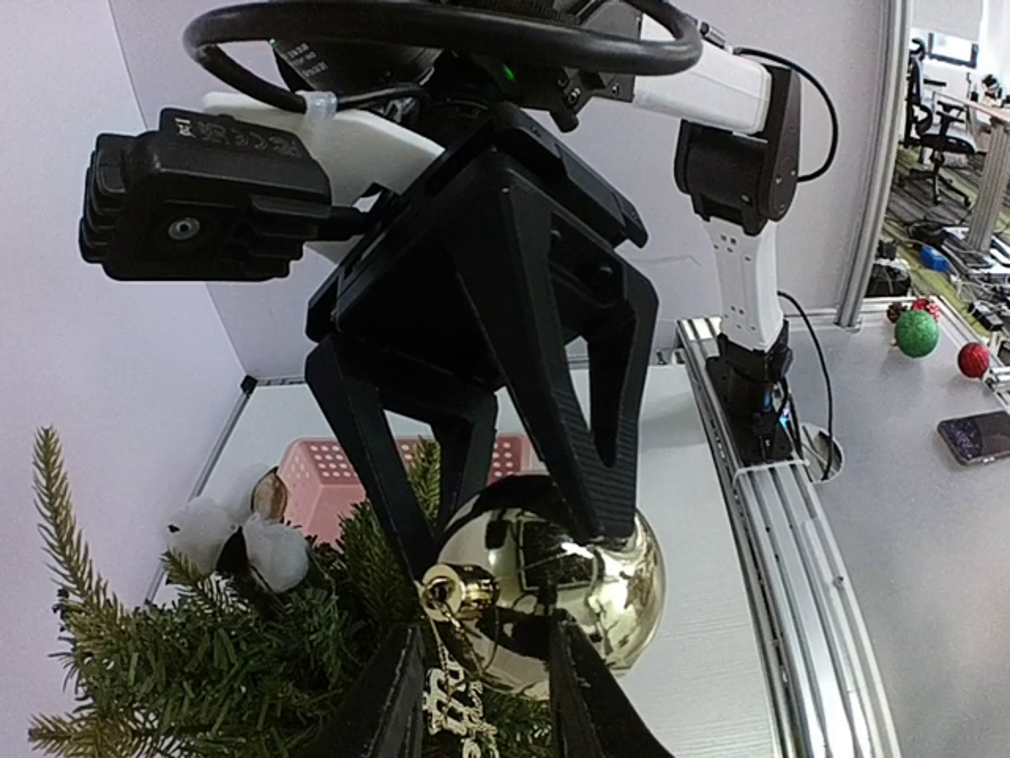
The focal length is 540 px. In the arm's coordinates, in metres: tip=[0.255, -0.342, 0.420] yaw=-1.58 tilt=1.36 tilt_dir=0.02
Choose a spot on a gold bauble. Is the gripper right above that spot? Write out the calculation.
Gold bauble: pixel (510, 567)
Where the gripper would land: (498, 672)
Offset right in the image ≈ 0.005 m
Offset up in the image ≈ 0.018 m
Image right, in the arm's axes = (cos(yaw), sin(yaw)) = (cos(-1.58), sin(-1.58)) = (-0.009, -1.000)
Image up, in the arm's axes = (-sin(yaw), cos(yaw)) = (1.000, -0.009)
Move = offset right · image right + offset up · image up = 0.005 · (-0.009, -1.000) + 0.018 · (1.000, -0.009) = (0.018, -0.005) m
New position = tip + move = (0.255, -0.342) + (0.018, -0.005) = (0.273, -0.347) m
Length of the move = √(0.018² + (-0.005)²) = 0.019 m
Lined up (within 0.02 m)? 0.019 < 0.02, so yes
